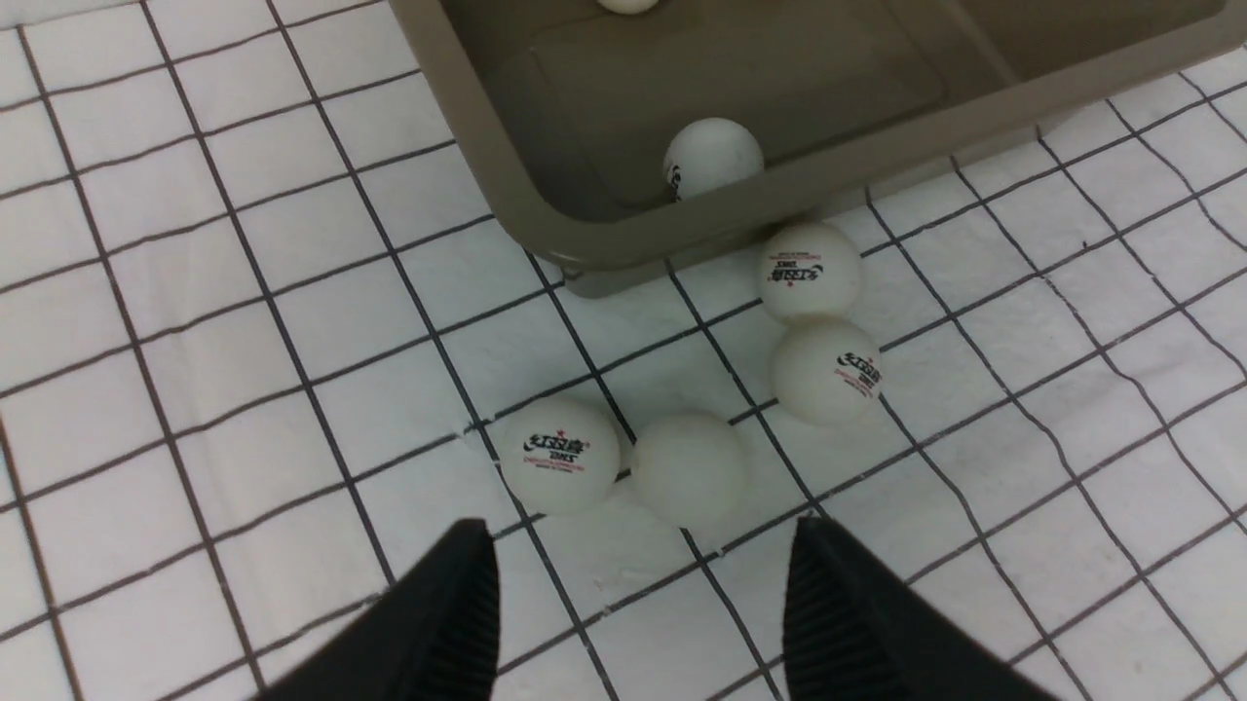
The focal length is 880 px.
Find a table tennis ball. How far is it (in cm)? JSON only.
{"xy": [560, 444], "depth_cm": 27.2}
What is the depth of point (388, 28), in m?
0.385
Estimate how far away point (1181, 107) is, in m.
0.425
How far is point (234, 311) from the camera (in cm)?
32.0
